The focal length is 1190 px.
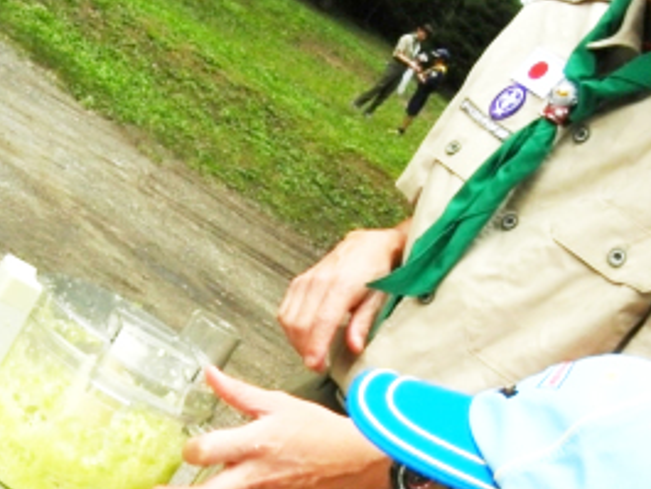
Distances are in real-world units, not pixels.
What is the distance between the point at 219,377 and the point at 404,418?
28 cm

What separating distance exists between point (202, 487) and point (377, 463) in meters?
0.26

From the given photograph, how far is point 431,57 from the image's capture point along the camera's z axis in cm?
2325

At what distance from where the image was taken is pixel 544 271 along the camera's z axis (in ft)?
6.49

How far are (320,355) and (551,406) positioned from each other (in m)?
0.83

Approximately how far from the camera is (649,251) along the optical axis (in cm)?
190

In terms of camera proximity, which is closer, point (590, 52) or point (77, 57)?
point (590, 52)

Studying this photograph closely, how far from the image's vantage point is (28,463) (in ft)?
4.65

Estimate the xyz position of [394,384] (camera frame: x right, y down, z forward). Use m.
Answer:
(0.08, 0.16, 1.39)

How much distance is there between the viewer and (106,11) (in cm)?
1238

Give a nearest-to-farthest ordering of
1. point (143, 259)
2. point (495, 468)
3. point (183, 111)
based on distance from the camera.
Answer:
point (495, 468), point (143, 259), point (183, 111)

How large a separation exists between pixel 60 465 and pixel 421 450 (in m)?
0.44

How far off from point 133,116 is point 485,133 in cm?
784

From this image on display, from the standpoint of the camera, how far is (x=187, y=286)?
23.2 ft

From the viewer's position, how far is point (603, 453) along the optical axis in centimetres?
124

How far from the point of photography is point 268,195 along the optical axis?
406 inches

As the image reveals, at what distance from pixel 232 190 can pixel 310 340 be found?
7.75 m

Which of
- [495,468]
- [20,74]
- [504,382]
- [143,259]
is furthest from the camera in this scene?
[20,74]

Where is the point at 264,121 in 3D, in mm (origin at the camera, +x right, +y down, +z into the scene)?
(-658, -1287, 12760)

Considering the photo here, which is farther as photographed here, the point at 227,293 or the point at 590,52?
the point at 227,293

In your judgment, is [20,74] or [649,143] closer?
[649,143]

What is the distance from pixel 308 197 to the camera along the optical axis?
1108 cm

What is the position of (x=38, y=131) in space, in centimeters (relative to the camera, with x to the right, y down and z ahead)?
(-193, -76, 798)
